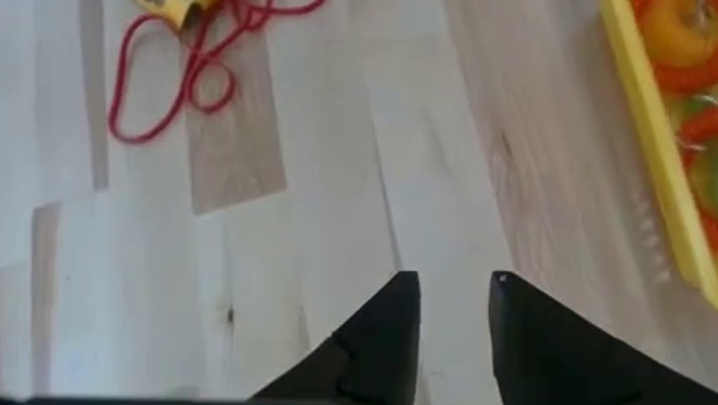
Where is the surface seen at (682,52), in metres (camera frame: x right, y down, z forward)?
(0.121, -0.056, 0.190)

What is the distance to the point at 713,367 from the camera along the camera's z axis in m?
0.177

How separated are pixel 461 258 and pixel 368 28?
0.387 ft

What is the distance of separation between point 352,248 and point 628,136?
4.78 inches

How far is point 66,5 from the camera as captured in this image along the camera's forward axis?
1.026 ft

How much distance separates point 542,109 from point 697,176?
0.065 metres

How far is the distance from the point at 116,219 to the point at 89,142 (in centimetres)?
4.6

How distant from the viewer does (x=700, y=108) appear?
0.612 ft

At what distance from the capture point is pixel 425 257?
21.7 centimetres

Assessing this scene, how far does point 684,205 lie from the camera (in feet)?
0.464

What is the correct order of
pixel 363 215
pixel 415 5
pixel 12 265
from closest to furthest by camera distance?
pixel 363 215
pixel 415 5
pixel 12 265

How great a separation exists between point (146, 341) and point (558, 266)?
17.9cm

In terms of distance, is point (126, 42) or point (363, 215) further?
point (126, 42)

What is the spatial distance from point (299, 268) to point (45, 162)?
15.3 cm

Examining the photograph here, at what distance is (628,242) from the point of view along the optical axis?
0.642 feet

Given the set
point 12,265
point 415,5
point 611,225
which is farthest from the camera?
point 12,265

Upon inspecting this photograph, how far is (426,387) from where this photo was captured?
8.00 inches

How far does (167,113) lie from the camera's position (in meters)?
0.273

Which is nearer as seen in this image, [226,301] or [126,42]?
[226,301]

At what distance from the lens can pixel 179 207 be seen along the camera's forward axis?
25.6 centimetres

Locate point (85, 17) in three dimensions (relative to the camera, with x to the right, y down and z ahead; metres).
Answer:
(-0.150, -0.102, 0.306)

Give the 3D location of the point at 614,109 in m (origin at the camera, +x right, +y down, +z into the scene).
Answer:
(0.105, -0.038, 0.210)

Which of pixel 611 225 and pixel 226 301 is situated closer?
pixel 611 225
